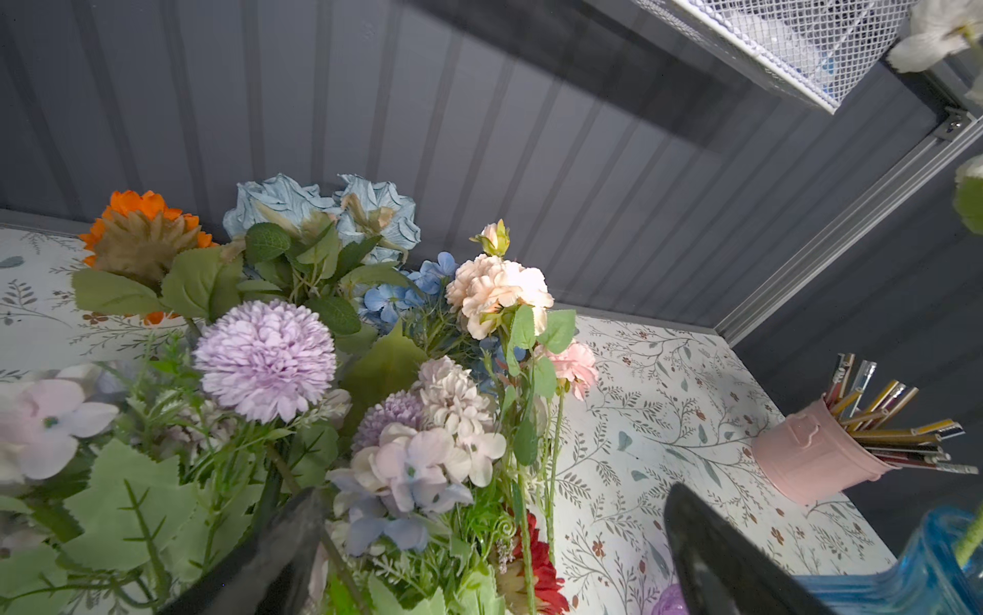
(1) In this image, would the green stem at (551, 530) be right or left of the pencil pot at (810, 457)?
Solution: left
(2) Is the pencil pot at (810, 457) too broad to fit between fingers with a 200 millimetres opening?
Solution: No
